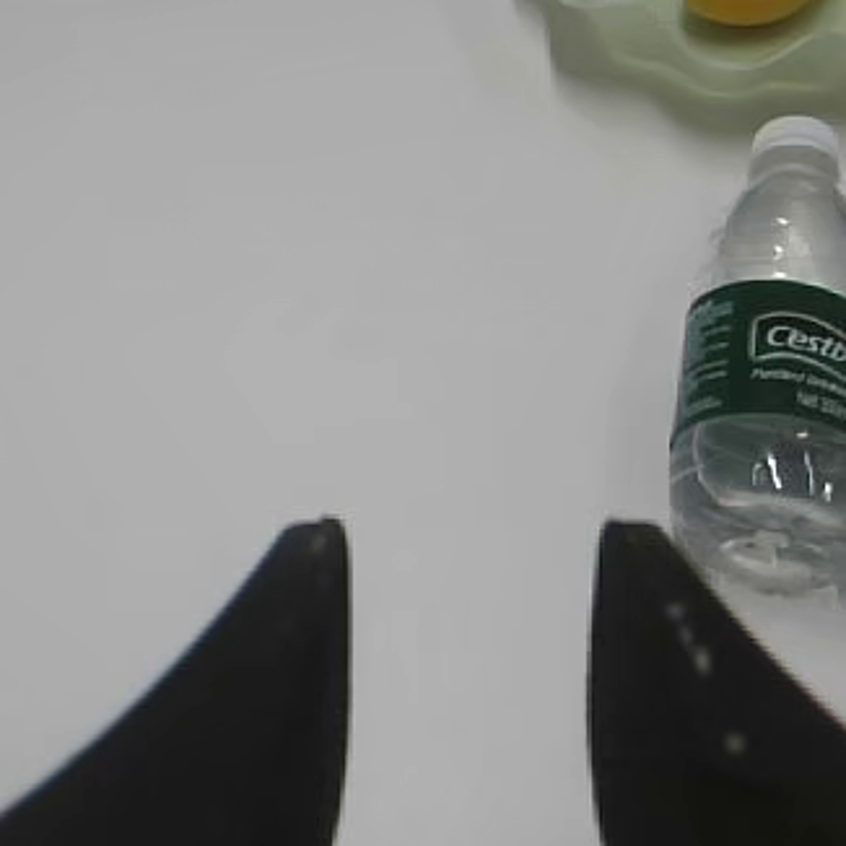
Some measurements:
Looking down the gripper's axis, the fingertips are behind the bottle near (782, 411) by 212 millimetres.
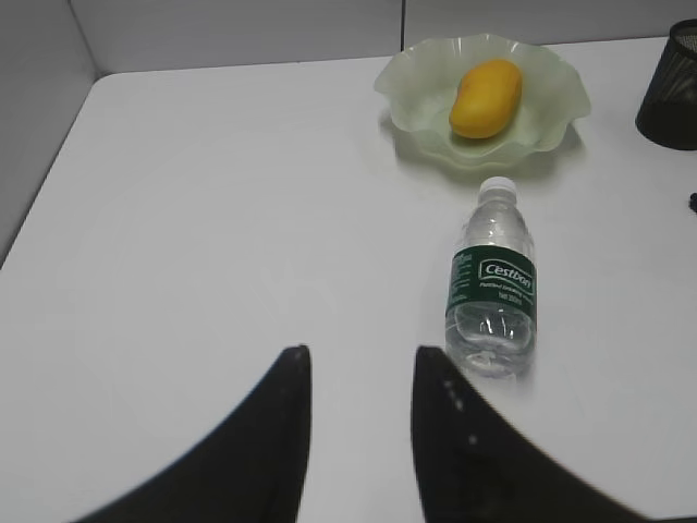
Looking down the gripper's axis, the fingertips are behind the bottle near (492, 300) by 212 millimetres.
